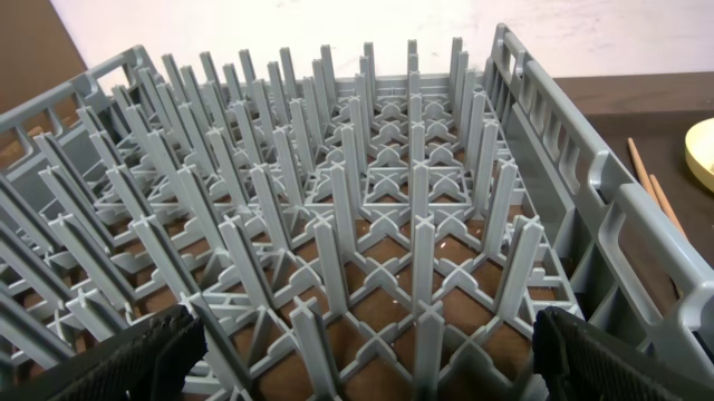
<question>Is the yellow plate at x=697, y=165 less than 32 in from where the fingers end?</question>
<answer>yes</answer>
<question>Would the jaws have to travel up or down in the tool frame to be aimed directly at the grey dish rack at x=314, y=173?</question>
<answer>down</answer>
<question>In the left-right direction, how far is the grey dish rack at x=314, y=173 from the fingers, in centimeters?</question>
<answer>4.5 left</answer>
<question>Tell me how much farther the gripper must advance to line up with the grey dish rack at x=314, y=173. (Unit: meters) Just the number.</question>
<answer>0.265</answer>
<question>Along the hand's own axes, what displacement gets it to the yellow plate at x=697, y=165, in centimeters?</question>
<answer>30.6 right; 4.2 down; 23.6 forward</answer>
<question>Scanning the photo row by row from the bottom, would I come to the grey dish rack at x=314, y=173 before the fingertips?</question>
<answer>no</answer>
